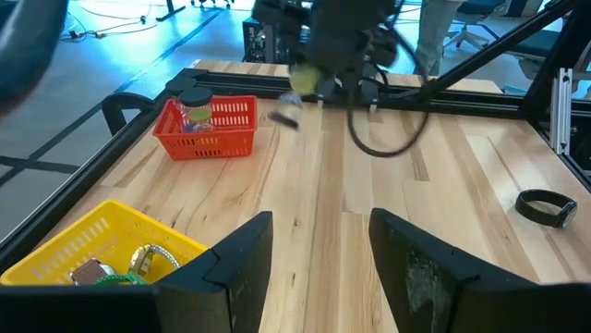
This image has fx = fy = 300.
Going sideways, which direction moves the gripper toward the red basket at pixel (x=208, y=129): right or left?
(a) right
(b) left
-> b
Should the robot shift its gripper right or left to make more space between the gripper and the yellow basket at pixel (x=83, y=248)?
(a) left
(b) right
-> b
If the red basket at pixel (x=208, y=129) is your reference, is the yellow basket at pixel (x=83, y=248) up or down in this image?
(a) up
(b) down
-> b
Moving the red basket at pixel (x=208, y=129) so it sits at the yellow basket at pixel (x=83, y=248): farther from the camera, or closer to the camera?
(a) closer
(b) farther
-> a
